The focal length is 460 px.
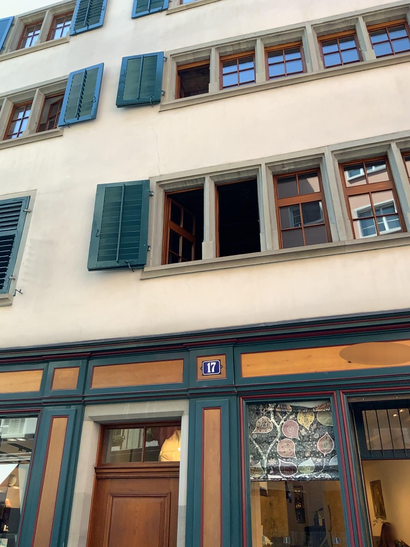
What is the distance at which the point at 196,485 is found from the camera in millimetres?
4352

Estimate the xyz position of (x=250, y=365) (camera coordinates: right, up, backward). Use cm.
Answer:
(46, -97, -473)

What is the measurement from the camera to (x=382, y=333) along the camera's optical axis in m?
4.45

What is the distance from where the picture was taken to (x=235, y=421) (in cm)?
455

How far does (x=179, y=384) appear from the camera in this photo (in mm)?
4852

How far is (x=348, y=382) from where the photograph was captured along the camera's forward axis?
14.4 feet

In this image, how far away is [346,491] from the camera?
157 inches

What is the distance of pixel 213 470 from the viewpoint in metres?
4.34

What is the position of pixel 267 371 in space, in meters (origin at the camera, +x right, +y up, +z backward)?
(0.62, -1.02, -4.65)

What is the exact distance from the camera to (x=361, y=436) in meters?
4.20

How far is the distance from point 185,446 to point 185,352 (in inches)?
37.3

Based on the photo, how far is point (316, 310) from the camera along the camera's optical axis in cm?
484

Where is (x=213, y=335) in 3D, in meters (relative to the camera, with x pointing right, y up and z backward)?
(0.08, -0.68, -4.88)

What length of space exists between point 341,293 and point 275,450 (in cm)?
173
